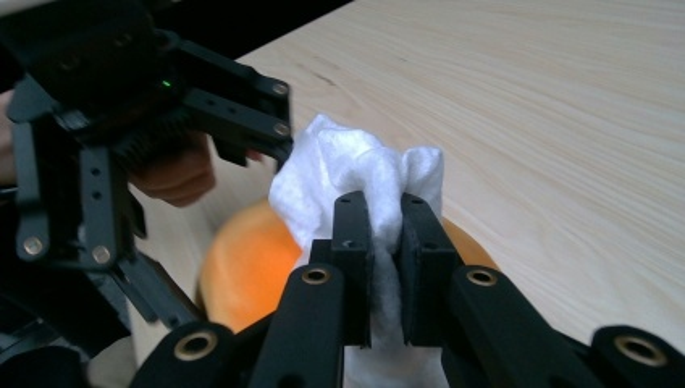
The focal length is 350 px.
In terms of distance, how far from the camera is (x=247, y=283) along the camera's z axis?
10.7 cm

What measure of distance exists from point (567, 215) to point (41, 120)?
10.72 inches

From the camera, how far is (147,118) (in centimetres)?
15.0

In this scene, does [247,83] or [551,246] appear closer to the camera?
[247,83]

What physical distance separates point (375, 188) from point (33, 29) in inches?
4.79

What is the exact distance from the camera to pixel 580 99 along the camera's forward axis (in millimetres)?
284

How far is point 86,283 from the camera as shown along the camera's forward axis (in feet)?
1.382

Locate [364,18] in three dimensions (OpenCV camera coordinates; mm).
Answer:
(32, -254, 506)

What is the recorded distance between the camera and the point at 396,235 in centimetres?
8.7

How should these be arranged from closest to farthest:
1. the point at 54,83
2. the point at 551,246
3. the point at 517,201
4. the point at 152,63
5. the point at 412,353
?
the point at 412,353 → the point at 54,83 → the point at 152,63 → the point at 551,246 → the point at 517,201

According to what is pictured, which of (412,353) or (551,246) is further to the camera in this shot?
(551,246)

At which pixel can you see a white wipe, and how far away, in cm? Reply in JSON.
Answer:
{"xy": [364, 183], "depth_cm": 9.7}

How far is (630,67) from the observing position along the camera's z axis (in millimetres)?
295

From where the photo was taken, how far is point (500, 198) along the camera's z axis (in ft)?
0.777

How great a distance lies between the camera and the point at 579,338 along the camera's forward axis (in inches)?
6.68

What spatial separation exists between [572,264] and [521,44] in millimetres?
261

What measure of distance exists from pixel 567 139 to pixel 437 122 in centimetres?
10.0

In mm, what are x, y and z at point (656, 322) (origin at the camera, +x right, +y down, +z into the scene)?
(150, 61, 167)
